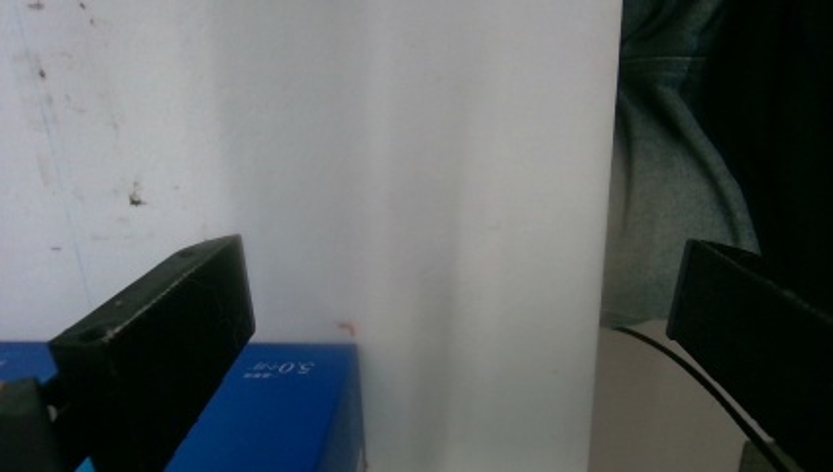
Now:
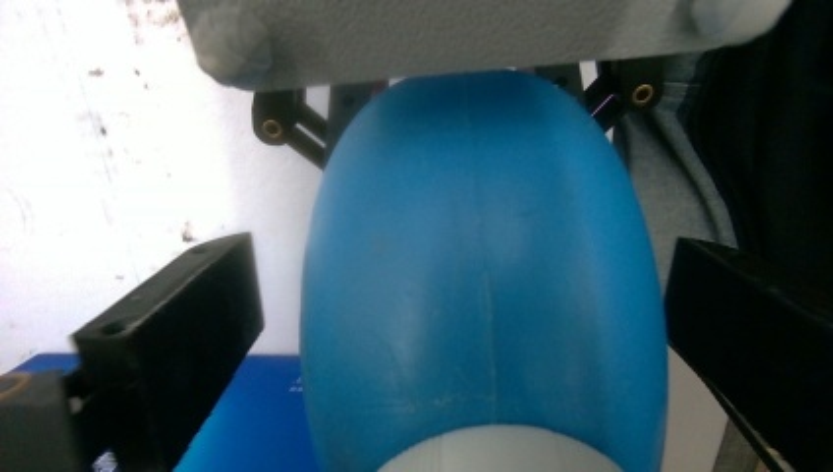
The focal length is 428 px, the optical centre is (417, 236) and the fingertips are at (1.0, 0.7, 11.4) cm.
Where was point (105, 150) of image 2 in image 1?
[43, 96]
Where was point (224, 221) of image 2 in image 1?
[178, 181]
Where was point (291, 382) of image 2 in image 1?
[246, 368]
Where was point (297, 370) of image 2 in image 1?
[258, 356]
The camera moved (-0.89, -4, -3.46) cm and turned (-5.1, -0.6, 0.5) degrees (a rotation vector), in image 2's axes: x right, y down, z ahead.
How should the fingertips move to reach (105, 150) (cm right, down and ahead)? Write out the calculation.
Match in image 1: (43, 96)
Lens distortion: small
Corrected for the turn = (43, 96) rotated by (5.1, 0.6, -0.5) degrees = (37, 57)
Disparity in y = 57 - 150 = -93 px
Pixels from centre = 57 - 236 = -179 px
Depth = (focal length · move down - pixels from centre · move ahead) / disparity = (428 · (-4) - (-179) · (-3.46)) / (-93) = (-1712 - 619.34) / (-93) = -2331.34 / (-93) = 25.1 cm
Right of the camera ≈ -18.5 cm
Down from the camera ≈ -5.1 cm
Offset = (right, down, depth) - fingertips = (-18.5, -5.1, 25.1) - (1.0, 0.7, 11.4) = (-19.5, -5.8, 13.7) cm
Is that point where the fingertips would close? no
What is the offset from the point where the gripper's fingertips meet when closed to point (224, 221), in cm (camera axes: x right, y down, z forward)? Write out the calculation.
Match in image 1: (178, 181)
Lens distortion: small
Corrected for the turn = (178, 181) rotated by (5.1, 0.6, -0.5) degrees = (180, 144)
Disparity in y = 144 - 221 = -77 px
Pixels from centre = 144 - 236 = -92 px
Depth = (focal length · move down - pixels from centre · move ahead) / disparity = (428 · (-4) - (-92) · (-3.46)) / (-77) = (-1712 - 318.32) / (-77) = -2030.32 / (-77) = 26.4 cm
Right of the camera = (x - centre x) · depth / focal length = (224 - 417) · 26.4 / 428 = -11.9 cm
Down from the camera = (y - centre y) · depth / focal length = (221 - 236) · 26.4 / 428 = -0.9 cm
Offset = (right, down, depth) - fingertips = (-11.9, -0.9, 26.4) - (1.0, 0.7, 11.4) = (-12.9, -1.6, 15.0) cm
Is that point where the fingertips would close? no
